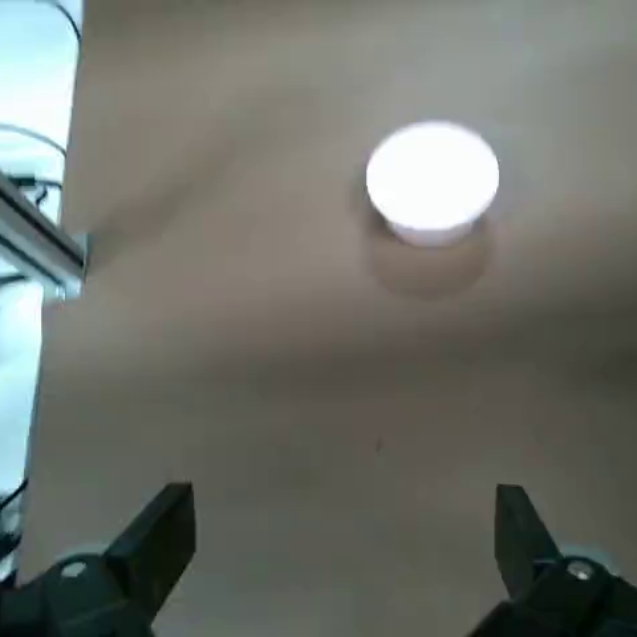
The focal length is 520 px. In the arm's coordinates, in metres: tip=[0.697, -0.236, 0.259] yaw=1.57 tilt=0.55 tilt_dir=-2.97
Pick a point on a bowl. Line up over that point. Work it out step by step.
Bowl: pixel (433, 182)
Going straight down, the gripper lands at: (407, 528)
Gap right in the picture: about 0.033 m
Gap up in the picture: about 0.290 m
Picture right, in the arm's axes = (cos(yaw), sin(yaw)) = (cos(1.57), sin(1.57)) = (0.001, 1.000)
Picture up, in the arm's axes = (-sin(yaw), cos(yaw)) = (-1.000, 0.001)
Move = gap right * picture right + gap up * picture up = 0.033 * (0.001, 1.000) + 0.290 * (-1.000, 0.001) = (-0.290, 0.033) m
Target = tip + move = (0.697, -0.236) + (-0.290, 0.033) = (0.407, -0.203) m
Distance to move = sqrt((-0.290)^2 + 0.033^2) = 0.292 m
Already lined up (within 0.02 m)? 0.292 >= 0.02, so no
